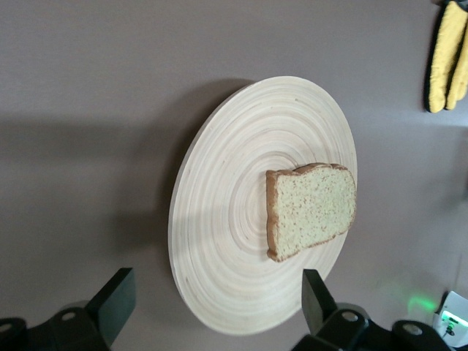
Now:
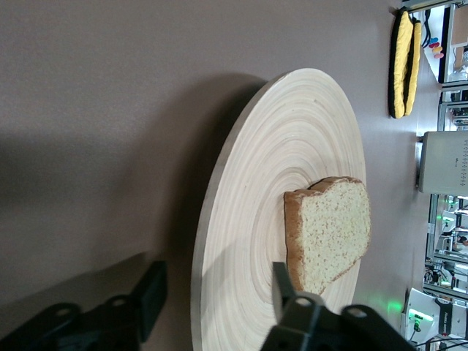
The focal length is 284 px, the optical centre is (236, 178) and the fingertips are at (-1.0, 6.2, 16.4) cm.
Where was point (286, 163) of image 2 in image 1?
[268, 147]
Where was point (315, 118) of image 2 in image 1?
[299, 113]
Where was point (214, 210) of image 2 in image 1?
[186, 173]
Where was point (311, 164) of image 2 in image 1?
[297, 150]
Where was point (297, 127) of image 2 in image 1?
[280, 120]
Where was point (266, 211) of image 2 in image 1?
[247, 182]
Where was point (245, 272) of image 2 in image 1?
[222, 223]
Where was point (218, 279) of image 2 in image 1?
[194, 225]
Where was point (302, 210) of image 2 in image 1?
[277, 185]
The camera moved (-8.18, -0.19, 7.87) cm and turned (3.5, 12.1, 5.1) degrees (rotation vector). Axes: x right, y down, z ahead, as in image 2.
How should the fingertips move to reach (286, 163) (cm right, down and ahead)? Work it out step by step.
In image 1: (268, 147)
Lens distortion: small
Corrected for the turn = (268, 147) rotated by (-3.5, -12.1, -5.1) degrees = (206, 164)
Disparity in x = 206 − 286 = -80 px
Pixels from centre = 206 − 236 = -30 px
Depth = (focal length × move right − pixels from centre × move ahead) ÷ disparity = (284 × (-8.18) − (-30) × 7.87) ÷ (-80) = (-2323.12 − (-236.1)) ÷ (-80) = -2087.02 ÷ (-80) = 26.1 cm
Right of the camera = (x − centre x) × depth ÷ focal length = (286 − 236) × 26.1 ÷ 284 = 4.6 cm
Down from the camera = (y − centre y) × depth ÷ focal length = (163 − 178) × 26.1 ÷ 284 = -1.4 cm
From the fingertips = (right, down, depth) − fingertips = (4.6, -1.4, 26.1) − (-1.0, 6.2, 16.4) = (5.6, -7.6, 9.7) cm
Is that point where the fingertips would close? no
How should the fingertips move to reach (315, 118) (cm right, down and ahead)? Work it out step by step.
In image 1: (299, 113)
Lens distortion: small
Corrected for the turn = (299, 113) rotated by (-3.5, -12.1, -5.1) degrees = (233, 130)
Disparity in x = 233 − 315 = -82 px
Pixels from centre = 233 − 236 = -3 px
Depth = (focal length × move right − pixels from centre × move ahead) ÷ disparity = (284 × (-8.18) − (-3) × 7.87) ÷ (-82) = (-2323.12 − (-23.61)) ÷ (-82) = -2299.51 ÷ (-82) = 28.0 cm
Right of the camera = (x − centre x) × depth ÷ focal length = (315 − 236) × 28.0 ÷ 284 = 7.8 cm
Down from the camera = (y − centre y) × depth ÷ focal length = (118 − 178) × 28.0 ÷ 284 = -5.9 cm
From the fingertips = (right, down, depth) − fingertips = (7.8, -5.9, 28.0) − (-1.0, 6.2, 16.4) = (8.8, -12.1, 11.6) cm
Is that point where the fingertips would close? no
